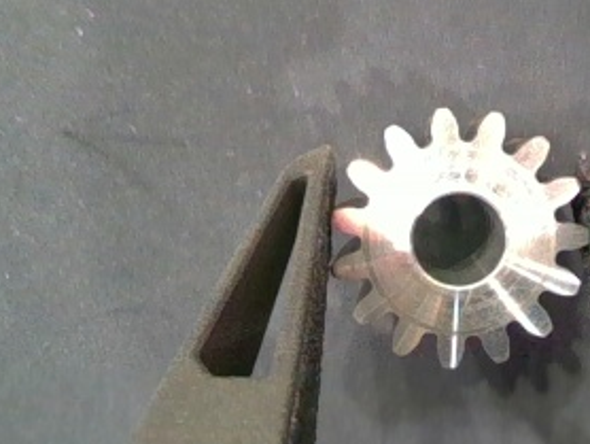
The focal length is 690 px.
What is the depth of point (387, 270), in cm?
11.7
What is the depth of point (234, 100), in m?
0.153
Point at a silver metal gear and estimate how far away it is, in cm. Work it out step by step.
Position in the image: (482, 281)
Endpoints: (460, 132), (460, 362)
Span in the image = 362 − 132 = 230 px
Actual span ≈ 4.0 cm
Depth = focal length × actual span ÷ span in the image = 690 × 4.0 ÷ 230 = 12.0 cm
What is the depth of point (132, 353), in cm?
15.3
